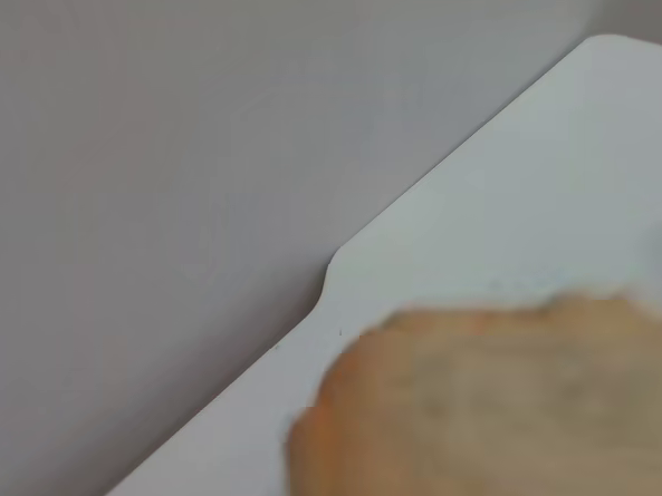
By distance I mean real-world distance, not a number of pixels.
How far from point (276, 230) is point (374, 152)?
0.306 feet

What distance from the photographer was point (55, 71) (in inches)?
10.14

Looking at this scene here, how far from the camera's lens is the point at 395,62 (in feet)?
1.390

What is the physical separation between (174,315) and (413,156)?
0.215 m

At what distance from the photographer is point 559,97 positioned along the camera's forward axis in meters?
0.571

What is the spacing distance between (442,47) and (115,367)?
290 millimetres

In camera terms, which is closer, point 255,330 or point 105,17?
point 105,17

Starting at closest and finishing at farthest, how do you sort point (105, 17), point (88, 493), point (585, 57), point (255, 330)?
point (105, 17)
point (88, 493)
point (255, 330)
point (585, 57)

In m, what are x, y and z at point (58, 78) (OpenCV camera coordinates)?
(-0.103, -0.064, 0.260)

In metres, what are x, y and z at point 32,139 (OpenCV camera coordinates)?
(-0.113, -0.041, 0.262)

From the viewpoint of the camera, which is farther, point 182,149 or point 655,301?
point 655,301

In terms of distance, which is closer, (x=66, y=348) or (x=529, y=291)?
(x=66, y=348)

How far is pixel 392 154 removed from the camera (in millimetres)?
464

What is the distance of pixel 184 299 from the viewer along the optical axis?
14.31 inches

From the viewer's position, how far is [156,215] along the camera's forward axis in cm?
32.4

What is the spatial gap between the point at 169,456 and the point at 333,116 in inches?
8.23

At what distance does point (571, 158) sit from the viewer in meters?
0.511

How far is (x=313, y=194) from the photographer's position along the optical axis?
413mm

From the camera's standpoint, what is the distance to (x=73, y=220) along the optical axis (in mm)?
290

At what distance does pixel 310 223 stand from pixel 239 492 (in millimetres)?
163

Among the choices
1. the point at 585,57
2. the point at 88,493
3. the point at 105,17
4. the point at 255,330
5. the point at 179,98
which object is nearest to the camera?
the point at 105,17

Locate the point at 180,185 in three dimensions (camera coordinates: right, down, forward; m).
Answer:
(-0.072, -0.030, 0.328)

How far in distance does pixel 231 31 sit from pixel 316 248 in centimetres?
16.4
